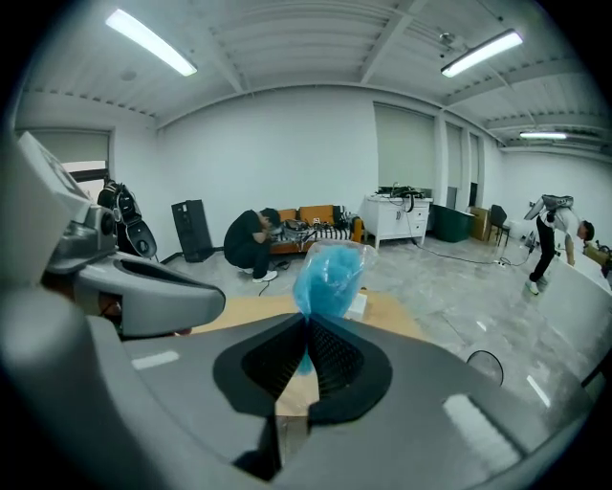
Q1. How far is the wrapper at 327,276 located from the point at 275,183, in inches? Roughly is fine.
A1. approx 91 in

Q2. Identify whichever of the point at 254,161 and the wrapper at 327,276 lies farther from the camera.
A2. It's the point at 254,161.

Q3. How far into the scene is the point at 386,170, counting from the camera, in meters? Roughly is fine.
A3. The point at 386,170 sits about 2.24 m away.

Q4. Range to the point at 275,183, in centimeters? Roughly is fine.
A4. 214 cm or so.

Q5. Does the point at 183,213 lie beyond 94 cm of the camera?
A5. Yes

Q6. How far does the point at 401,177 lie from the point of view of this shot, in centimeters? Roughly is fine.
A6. 229 cm, roughly.

